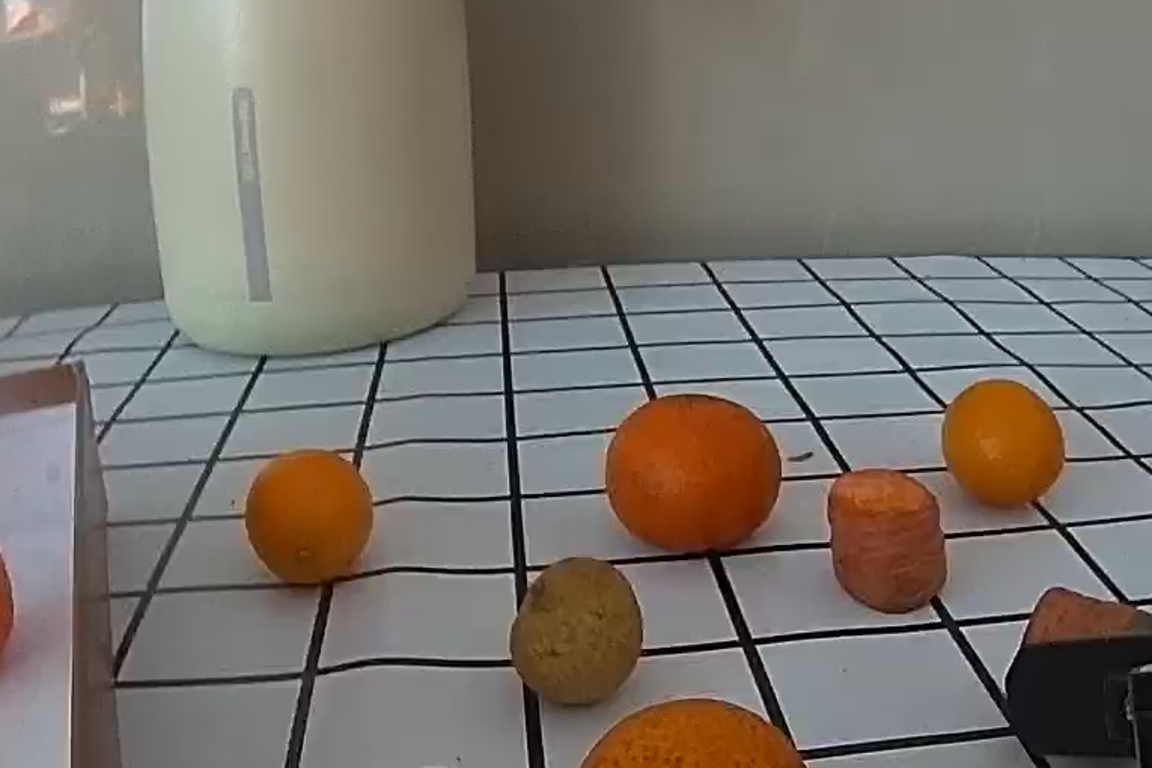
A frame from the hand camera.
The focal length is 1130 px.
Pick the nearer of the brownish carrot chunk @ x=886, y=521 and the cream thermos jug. The brownish carrot chunk
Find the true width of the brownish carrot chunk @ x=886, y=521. Roughly 2.6 cm
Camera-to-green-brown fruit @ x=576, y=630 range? Roughly 21.5 cm
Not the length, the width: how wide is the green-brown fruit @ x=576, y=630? Roughly 2.5 cm
